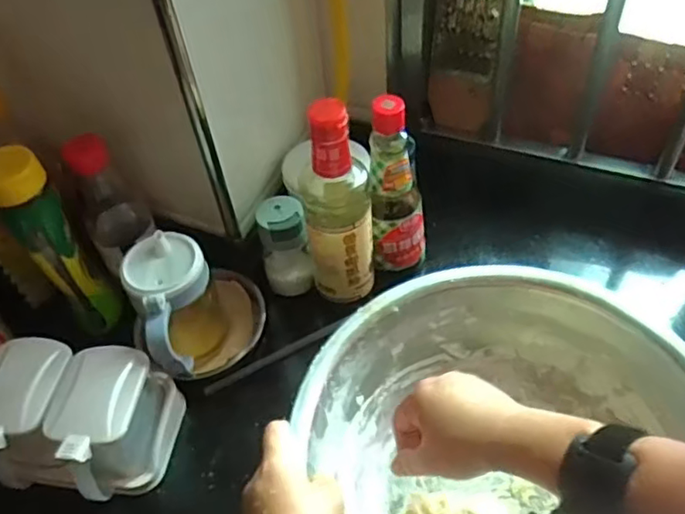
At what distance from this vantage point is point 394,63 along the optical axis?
0.721 meters

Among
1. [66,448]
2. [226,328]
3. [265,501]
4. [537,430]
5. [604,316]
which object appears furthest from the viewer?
[226,328]

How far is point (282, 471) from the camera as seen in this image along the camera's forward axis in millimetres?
441

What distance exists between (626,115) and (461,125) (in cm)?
19.0

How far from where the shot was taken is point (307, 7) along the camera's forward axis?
68.3 cm

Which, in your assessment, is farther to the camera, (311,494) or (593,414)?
(593,414)

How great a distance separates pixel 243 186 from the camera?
661 mm

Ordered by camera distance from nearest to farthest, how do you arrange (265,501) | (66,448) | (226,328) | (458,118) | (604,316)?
(265,501) < (66,448) < (604,316) < (226,328) < (458,118)

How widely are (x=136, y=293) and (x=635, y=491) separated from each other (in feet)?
1.367

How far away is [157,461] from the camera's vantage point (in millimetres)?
568

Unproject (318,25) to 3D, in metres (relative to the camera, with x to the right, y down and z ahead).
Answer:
(-0.028, -0.268, 0.715)

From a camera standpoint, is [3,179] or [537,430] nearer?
[537,430]

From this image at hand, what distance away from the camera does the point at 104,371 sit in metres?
0.553

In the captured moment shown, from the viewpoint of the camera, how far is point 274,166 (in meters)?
0.687

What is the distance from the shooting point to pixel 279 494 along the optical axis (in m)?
0.423

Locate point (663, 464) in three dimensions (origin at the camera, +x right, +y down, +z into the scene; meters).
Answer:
(0.170, 0.109, 0.325)

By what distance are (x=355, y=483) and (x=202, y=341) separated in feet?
0.728

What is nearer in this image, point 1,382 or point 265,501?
point 265,501

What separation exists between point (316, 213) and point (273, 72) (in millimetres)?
183

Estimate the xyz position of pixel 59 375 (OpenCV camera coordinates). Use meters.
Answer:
(-0.250, 0.104, 0.546)

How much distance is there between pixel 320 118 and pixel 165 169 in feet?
0.781

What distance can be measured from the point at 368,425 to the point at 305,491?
0.476 ft

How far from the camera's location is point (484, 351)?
61.1 cm
